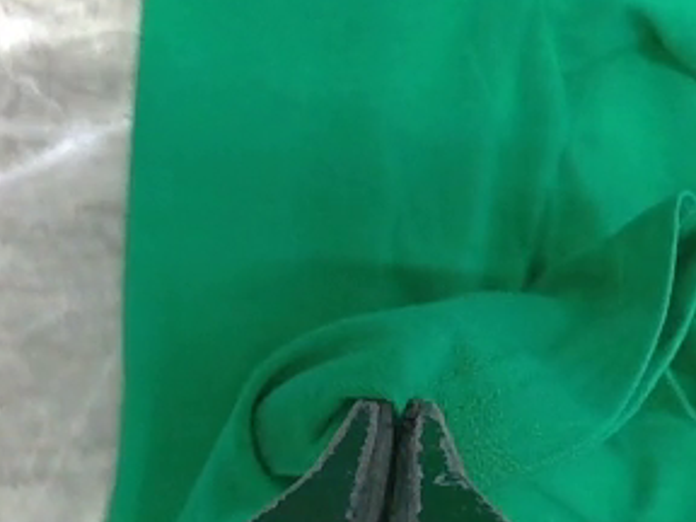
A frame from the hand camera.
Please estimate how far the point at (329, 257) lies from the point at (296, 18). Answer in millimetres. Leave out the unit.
61
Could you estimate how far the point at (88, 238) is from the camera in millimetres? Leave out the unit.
230
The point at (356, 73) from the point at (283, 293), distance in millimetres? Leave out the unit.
59
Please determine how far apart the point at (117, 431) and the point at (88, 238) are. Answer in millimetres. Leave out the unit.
50
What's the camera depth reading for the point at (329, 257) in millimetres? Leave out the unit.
250
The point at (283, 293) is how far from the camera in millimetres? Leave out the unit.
248
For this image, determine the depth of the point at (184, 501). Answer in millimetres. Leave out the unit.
249
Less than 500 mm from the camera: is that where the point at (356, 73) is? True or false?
True.
